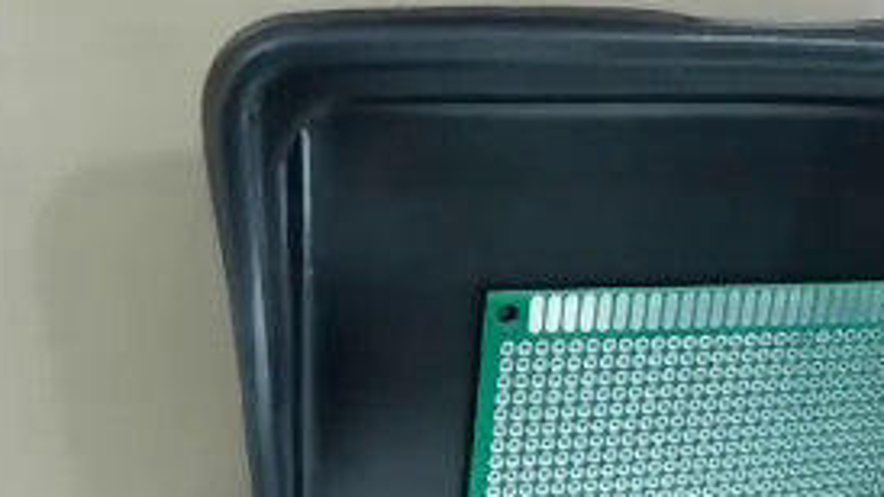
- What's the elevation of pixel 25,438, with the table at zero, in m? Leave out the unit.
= 0.000
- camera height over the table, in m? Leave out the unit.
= 0.146
